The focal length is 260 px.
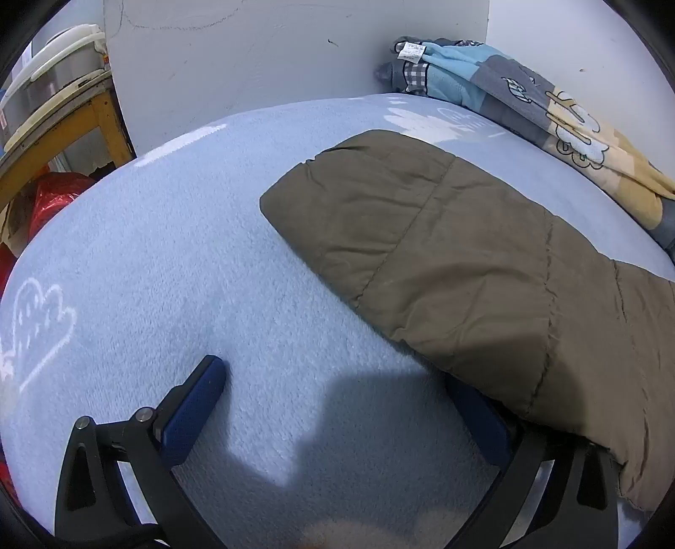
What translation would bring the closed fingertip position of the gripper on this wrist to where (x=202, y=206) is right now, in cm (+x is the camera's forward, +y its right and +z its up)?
(0.4, -7.9, 8.0)

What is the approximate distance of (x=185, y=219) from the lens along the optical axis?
12.8 cm

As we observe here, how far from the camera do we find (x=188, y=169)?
0.538ft

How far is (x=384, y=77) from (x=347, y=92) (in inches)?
3.83

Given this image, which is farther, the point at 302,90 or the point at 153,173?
the point at 302,90

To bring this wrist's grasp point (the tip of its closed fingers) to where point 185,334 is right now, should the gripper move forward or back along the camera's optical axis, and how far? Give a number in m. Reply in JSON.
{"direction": "back", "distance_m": 0.042}

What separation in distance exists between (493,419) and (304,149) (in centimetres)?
19.2

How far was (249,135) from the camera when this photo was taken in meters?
0.194

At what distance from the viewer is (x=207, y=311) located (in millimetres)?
96

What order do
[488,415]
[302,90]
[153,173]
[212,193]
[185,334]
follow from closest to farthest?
[488,415]
[185,334]
[212,193]
[153,173]
[302,90]

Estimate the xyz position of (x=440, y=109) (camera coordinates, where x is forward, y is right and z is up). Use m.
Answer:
(0.331, 0.172, 0.284)

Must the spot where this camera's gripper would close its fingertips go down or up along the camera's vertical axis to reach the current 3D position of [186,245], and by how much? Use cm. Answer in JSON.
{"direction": "up", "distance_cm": 5.4}

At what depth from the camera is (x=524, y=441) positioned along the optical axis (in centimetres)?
5.2

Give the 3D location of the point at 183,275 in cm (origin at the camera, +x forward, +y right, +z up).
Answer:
(10.4, -6.9, 0.3)

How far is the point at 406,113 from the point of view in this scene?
10.80 inches

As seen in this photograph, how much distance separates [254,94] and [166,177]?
0.864 ft

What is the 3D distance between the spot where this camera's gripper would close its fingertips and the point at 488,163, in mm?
208

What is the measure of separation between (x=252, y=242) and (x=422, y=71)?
48.0 cm

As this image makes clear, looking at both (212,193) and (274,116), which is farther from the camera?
(274,116)

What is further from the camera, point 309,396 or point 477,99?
point 477,99

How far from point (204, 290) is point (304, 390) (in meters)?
0.059

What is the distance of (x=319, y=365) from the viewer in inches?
3.50

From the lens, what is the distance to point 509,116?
0.300 metres

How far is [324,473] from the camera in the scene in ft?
0.223

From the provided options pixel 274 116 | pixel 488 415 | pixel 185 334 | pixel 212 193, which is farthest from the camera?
pixel 274 116

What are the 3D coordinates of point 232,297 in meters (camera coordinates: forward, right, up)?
(0.101, -0.042, -0.006)

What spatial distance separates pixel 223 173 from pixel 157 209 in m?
0.051
